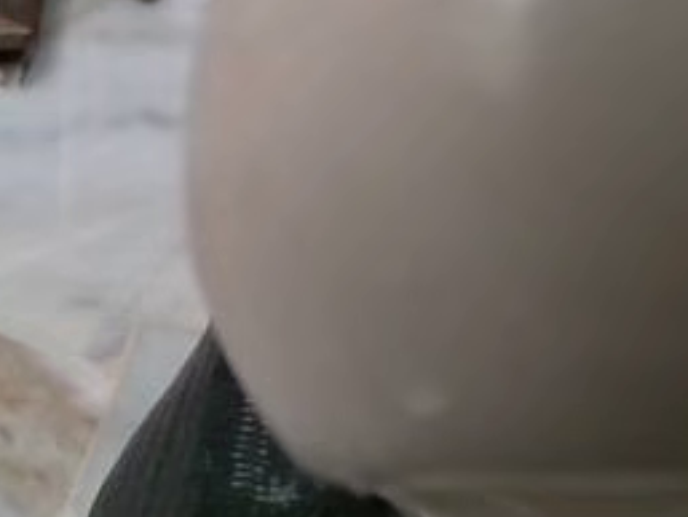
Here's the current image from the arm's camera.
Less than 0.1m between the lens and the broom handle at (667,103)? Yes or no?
yes

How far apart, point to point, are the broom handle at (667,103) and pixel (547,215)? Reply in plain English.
Just about 0.008m.

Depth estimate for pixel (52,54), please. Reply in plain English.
I'd say 1.138m.

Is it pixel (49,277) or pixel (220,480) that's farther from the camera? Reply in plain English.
The more distant is pixel (49,277).

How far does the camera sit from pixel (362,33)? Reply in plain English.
Roughly 0.062m.

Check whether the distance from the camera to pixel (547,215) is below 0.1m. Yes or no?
yes

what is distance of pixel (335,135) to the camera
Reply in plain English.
0.062m.

